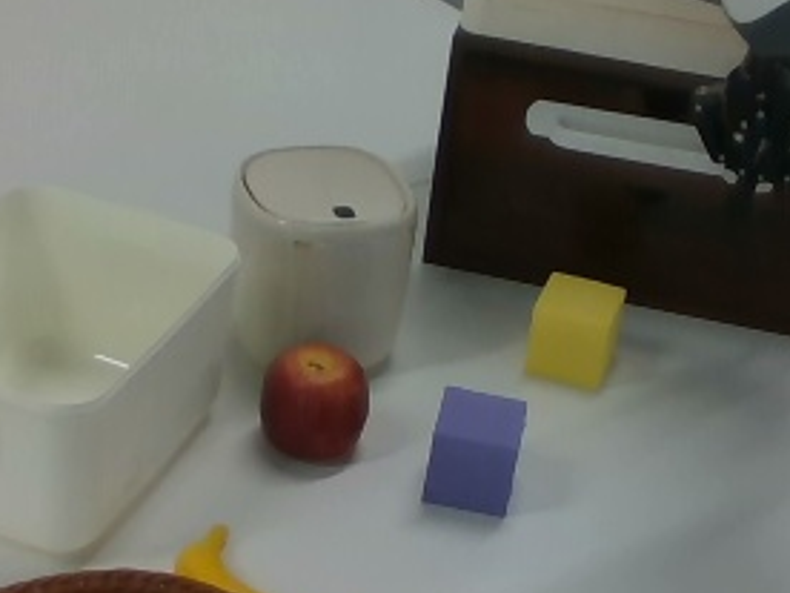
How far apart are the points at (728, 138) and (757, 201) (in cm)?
5.6
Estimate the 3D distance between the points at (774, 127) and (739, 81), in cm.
4.5
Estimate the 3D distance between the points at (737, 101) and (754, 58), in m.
0.04
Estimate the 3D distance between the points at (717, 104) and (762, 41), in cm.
23.0
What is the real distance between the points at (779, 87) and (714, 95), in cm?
6.8
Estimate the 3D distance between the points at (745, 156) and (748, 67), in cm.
8.1
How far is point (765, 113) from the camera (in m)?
1.24
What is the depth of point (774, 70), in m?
1.20
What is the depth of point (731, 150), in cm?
128.6
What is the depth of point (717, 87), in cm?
125.5
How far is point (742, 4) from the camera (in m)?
1.03
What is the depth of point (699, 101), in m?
1.26
